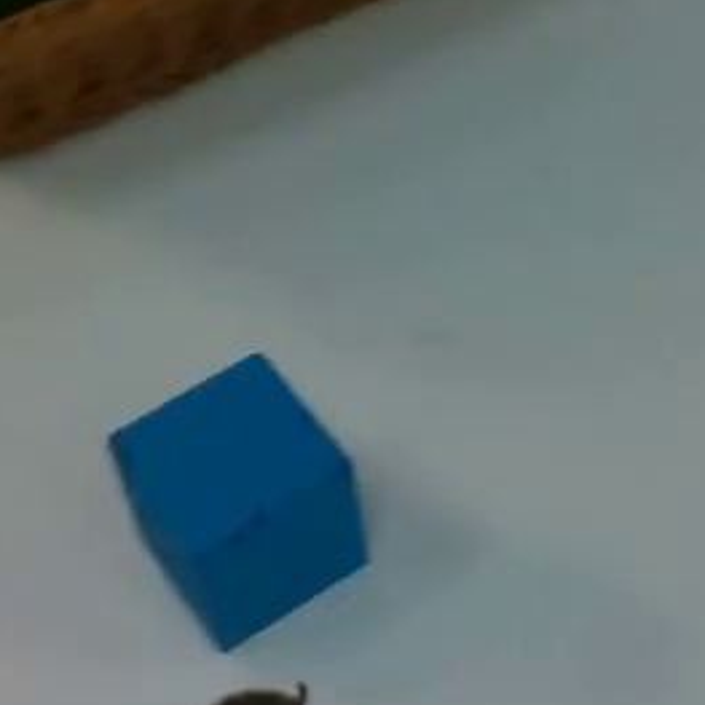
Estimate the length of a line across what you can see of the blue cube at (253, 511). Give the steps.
Physical span ≈ 6.6 cm
Endpoints: (179, 394), (308, 598)
Span in pixels = √((308 - 179)² + (598 - 394)²) = 241 px
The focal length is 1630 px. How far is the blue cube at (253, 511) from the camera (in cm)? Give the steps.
Distance from the camera = focal length × physical span / span in pixels = 1630 × 6.6 / 241 = 44.6 cm
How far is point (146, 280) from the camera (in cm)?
54.0
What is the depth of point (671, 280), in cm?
52.0
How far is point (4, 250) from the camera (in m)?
0.555
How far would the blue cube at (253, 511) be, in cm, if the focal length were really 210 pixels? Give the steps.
Distance from the camera = focal length × physical span / span in pixels = 210 × 6.6 / 241 = 5.8 cm
